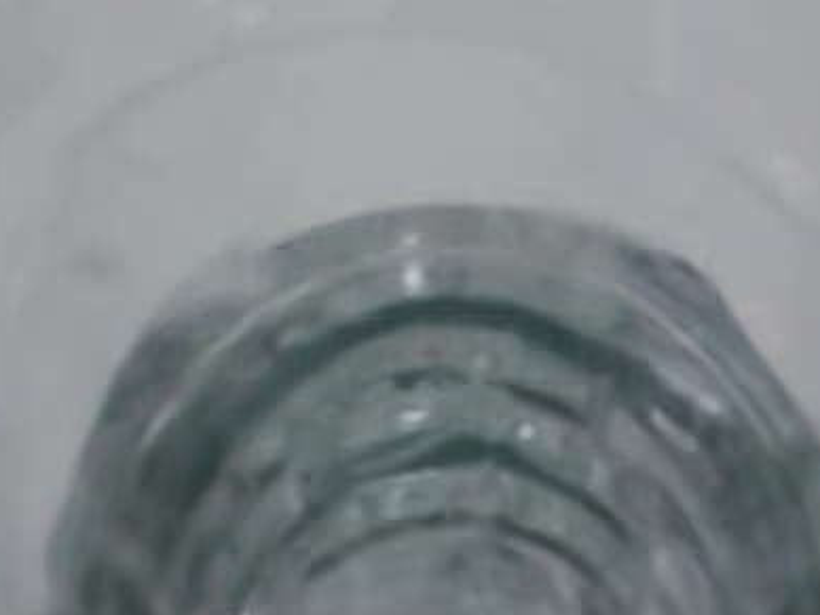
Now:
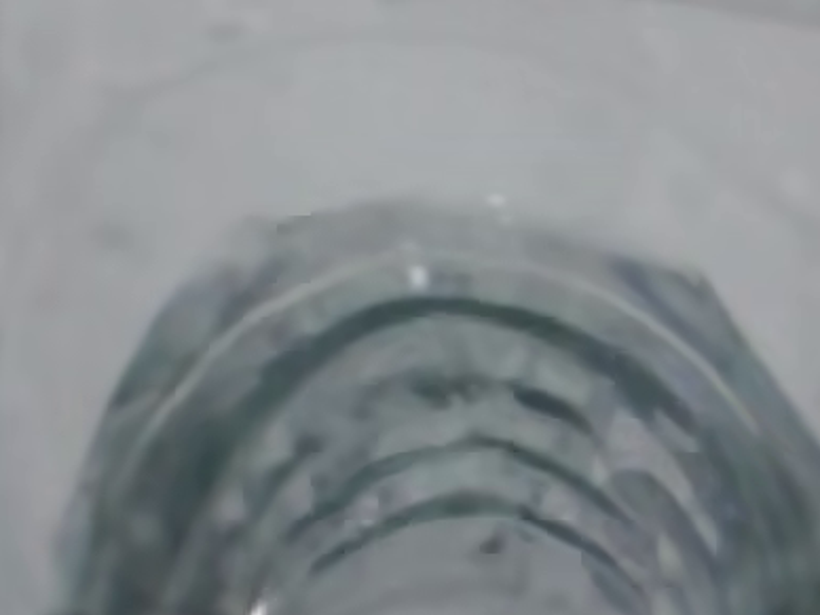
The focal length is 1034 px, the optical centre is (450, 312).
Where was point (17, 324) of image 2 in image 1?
out of view
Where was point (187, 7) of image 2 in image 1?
out of view
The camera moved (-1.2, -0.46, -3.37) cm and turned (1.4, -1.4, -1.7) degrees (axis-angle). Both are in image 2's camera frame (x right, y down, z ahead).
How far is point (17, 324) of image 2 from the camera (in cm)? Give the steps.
Match in image 1: out of view, so can't triangulate
Estimated depth ≈ 26.3 cm
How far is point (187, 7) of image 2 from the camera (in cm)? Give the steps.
Match in image 1: out of view, so can't triangulate
Estimated depth ≈ 39.8 cm
